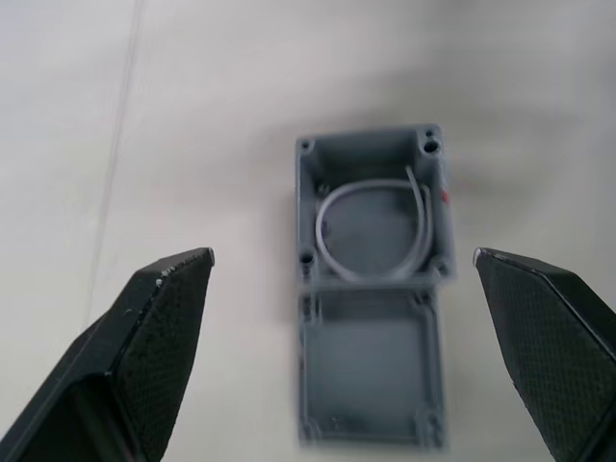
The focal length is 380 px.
viewer distance to pixel column 595, row 433 - 60 mm
more distant of pixel column 314, row 336 / pixel column 137, row 333 - pixel column 314, row 336
depth at pixel column 166, row 352 - 70 mm
pixel column 104, row 201 depth - 267 mm
pixel column 376, row 237 z-depth - 186 mm
pixel column 426, row 192–pixel column 376, row 237 distance - 32 mm
